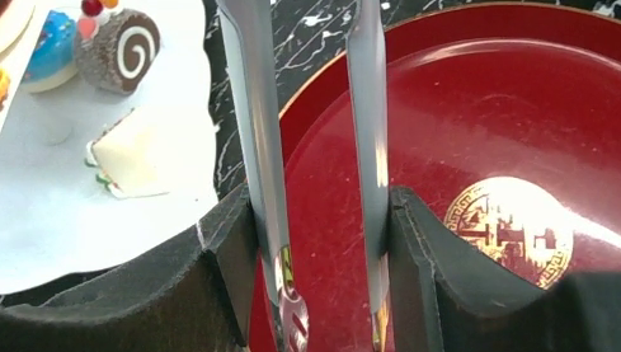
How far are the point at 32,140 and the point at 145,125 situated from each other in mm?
114

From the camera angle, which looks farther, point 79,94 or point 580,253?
point 79,94

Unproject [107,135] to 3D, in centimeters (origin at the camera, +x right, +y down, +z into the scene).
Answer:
(-12.4, -2.6, 34.6)

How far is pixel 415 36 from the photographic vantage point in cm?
35.7

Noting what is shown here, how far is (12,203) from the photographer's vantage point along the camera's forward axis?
39.2 cm

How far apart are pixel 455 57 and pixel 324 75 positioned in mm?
89

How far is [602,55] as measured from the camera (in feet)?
1.08

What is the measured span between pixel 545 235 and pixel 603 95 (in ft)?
0.33

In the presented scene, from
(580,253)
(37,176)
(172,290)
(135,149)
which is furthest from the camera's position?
(37,176)

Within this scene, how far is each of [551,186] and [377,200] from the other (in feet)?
0.74

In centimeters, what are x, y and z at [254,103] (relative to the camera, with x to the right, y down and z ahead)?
(-1.0, -1.3, 9.6)

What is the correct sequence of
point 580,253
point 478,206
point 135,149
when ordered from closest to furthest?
point 580,253 → point 478,206 → point 135,149

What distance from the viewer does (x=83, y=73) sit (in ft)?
1.30

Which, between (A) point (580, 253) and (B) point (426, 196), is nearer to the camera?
(A) point (580, 253)

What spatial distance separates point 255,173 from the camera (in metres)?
0.11

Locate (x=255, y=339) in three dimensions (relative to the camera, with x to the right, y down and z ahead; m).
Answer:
(-0.028, 0.085, 0.299)

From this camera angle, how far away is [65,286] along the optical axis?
356 millimetres

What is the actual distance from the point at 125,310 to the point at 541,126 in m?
0.31

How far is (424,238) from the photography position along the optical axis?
0.10 meters

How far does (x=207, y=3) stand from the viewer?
0.44 m

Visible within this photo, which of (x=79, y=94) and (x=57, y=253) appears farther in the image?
(x=79, y=94)

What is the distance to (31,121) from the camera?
0.42m

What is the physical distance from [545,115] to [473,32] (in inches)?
2.91
